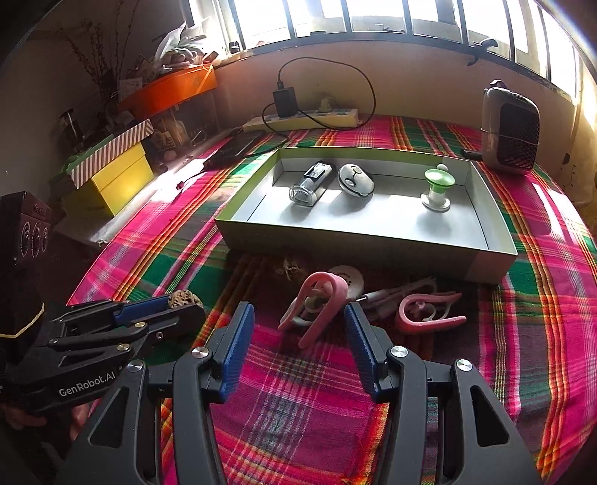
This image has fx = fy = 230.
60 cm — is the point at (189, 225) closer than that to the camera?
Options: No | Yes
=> Yes
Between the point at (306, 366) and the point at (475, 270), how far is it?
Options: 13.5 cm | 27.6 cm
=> 13.5 cm
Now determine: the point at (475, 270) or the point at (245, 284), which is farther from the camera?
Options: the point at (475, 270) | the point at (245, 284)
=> the point at (245, 284)
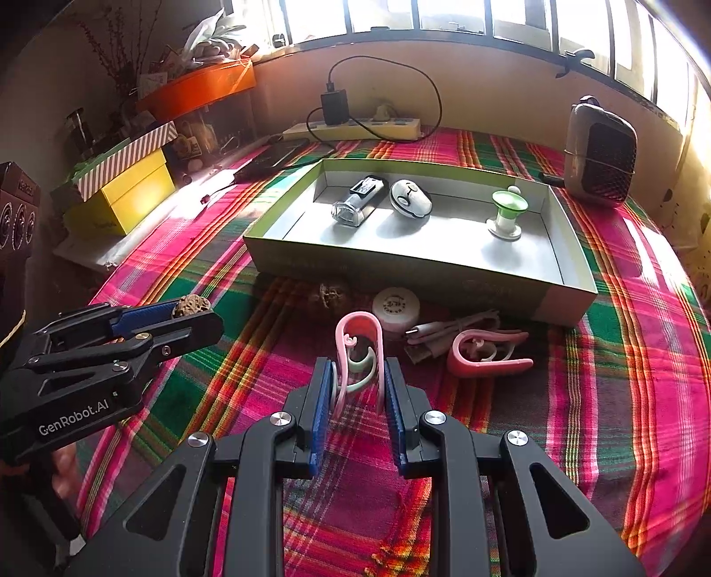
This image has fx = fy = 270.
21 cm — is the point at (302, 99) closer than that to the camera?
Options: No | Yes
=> No
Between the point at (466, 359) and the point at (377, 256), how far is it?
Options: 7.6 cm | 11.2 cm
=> 7.6 cm
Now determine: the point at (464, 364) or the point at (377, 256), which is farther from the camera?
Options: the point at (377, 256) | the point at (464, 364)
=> the point at (377, 256)
